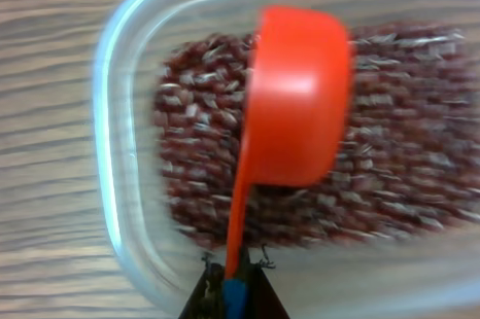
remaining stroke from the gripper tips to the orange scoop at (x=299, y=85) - 32 millimeters
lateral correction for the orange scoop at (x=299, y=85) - right
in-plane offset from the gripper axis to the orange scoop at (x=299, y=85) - right 18 millimeters and up 49 millimeters
